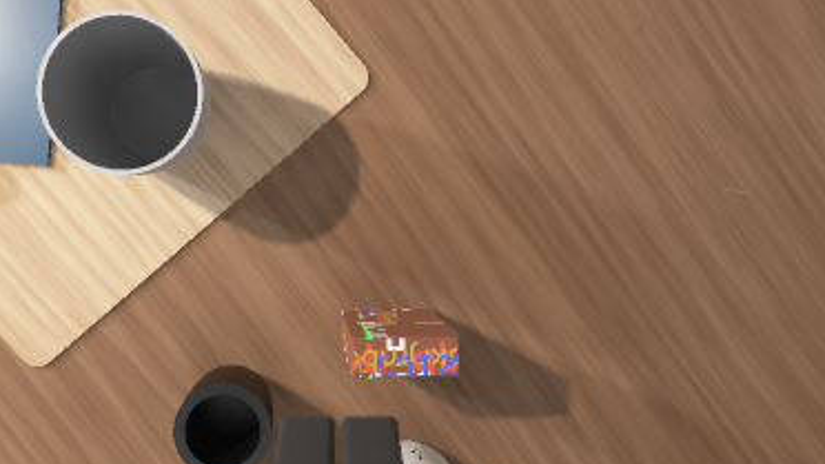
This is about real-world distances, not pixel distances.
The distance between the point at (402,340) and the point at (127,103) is 0.171 metres.
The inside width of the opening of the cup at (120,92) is 0.056 metres.
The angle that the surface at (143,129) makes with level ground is 0 degrees.
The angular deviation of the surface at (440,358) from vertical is 90 degrees.
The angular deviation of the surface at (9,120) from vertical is 90 degrees.
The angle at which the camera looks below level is 82 degrees.
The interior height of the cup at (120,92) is 0.085 metres.
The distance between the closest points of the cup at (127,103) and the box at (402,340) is 0.096 metres.
